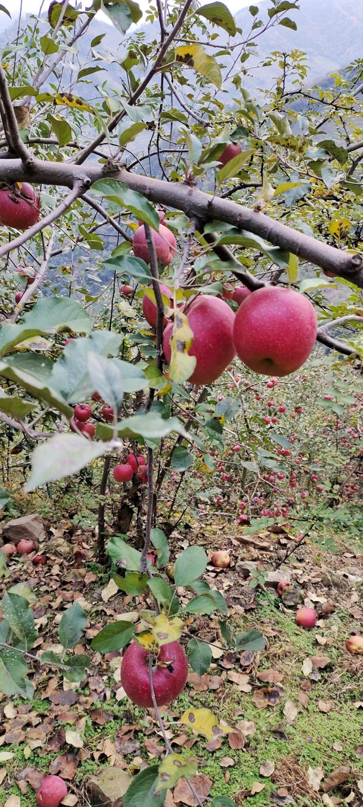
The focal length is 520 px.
How long is the yellow leaf at column 181, row 349 from one end to the other?
6.6 cm
i need the depth for the yellow leaf at column 181, row 349
49.2 cm
